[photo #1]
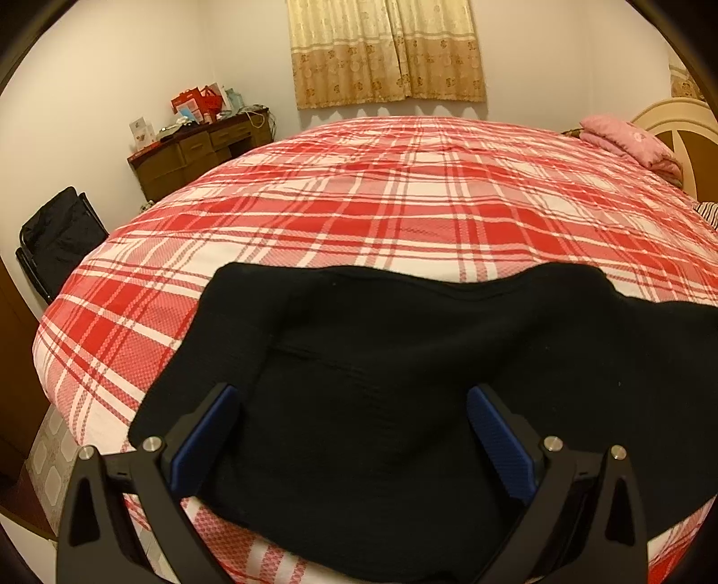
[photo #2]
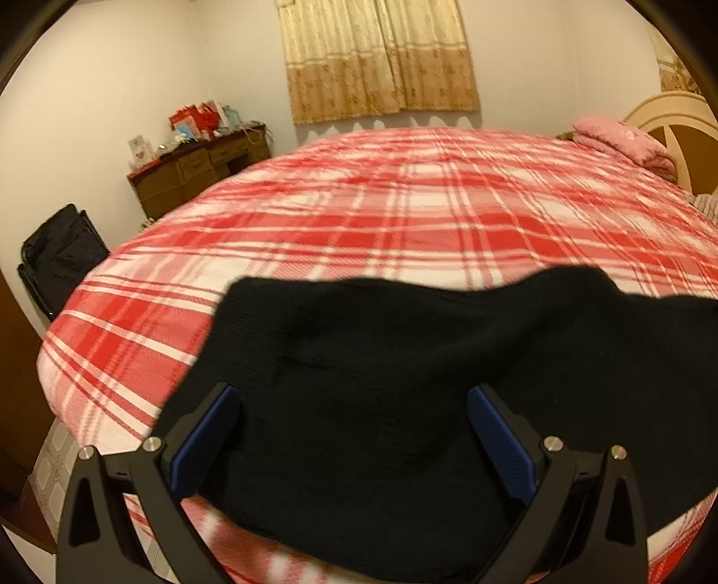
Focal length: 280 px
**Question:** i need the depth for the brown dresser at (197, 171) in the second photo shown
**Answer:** Around 1.446 meters

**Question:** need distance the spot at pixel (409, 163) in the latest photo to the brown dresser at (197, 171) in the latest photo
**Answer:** Around 1.621 meters

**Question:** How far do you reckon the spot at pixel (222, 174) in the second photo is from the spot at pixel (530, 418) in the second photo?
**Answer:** Around 2.239 meters

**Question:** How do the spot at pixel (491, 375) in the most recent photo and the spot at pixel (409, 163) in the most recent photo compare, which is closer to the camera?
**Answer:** The spot at pixel (491, 375) in the most recent photo

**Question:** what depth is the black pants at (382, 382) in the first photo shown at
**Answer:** Around 0.106 meters

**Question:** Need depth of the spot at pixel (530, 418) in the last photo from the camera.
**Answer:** Around 0.088 meters

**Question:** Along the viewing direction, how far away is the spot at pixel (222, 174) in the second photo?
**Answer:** Around 1.758 meters

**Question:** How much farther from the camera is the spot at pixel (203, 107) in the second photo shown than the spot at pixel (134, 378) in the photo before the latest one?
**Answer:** 1.494 meters

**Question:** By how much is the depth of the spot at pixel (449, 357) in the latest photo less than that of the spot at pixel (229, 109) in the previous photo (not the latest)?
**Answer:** 1.651 meters

